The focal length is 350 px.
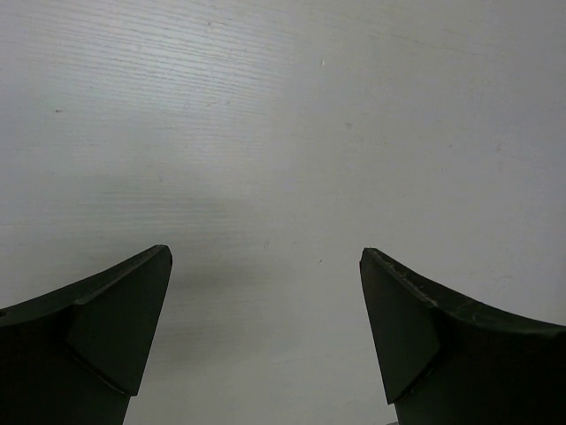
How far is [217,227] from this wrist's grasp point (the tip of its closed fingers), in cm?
12.1

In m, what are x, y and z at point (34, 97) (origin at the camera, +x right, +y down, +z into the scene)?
(-0.148, -0.072, 0.210)

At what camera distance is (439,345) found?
0.077 m

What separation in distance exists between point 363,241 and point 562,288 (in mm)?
308

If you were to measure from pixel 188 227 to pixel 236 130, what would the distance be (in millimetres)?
79

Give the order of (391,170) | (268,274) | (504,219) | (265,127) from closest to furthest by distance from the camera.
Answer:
1. (265,127)
2. (268,274)
3. (391,170)
4. (504,219)

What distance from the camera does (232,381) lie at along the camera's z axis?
29.1 cm

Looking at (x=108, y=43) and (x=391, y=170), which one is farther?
(x=391, y=170)

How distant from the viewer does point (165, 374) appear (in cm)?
27.0

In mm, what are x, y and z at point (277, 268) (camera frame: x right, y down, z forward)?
(1, 43, 287)

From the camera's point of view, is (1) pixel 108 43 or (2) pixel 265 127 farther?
(2) pixel 265 127

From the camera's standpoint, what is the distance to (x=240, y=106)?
25.3 centimetres

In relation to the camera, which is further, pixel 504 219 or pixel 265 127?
pixel 504 219

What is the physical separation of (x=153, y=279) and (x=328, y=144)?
19.3cm

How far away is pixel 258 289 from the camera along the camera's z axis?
0.934 ft

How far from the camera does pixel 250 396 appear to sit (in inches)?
11.83

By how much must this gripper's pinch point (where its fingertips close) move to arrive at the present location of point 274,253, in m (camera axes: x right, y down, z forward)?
(0.004, 0.014, 0.134)

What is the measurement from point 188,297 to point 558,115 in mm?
421

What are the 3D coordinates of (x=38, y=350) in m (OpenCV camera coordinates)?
(-0.048, 0.027, 0.069)

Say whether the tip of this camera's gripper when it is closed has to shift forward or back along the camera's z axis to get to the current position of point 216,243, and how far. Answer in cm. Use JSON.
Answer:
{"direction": "forward", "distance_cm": 11.6}

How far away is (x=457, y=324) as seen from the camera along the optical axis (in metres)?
0.070

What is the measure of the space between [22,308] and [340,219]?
0.247m

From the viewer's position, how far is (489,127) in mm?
340

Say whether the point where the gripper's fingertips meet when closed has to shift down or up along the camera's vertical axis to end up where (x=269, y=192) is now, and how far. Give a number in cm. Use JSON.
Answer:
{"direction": "up", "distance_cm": 3.5}

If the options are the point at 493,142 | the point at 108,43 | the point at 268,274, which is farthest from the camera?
the point at 493,142

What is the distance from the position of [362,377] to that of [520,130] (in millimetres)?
299

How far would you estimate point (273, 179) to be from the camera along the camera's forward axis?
27.2 cm
